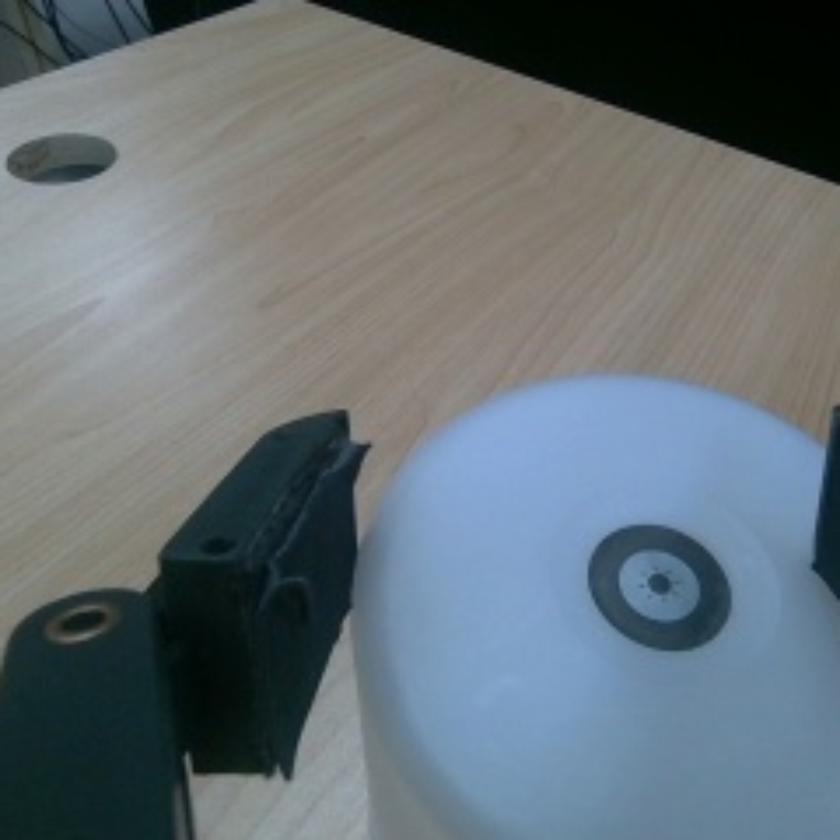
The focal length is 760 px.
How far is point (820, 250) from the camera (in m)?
0.39
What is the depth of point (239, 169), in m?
0.38
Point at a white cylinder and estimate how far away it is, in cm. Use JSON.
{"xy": [628, 687], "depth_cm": 8.3}
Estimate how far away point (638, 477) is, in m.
0.12
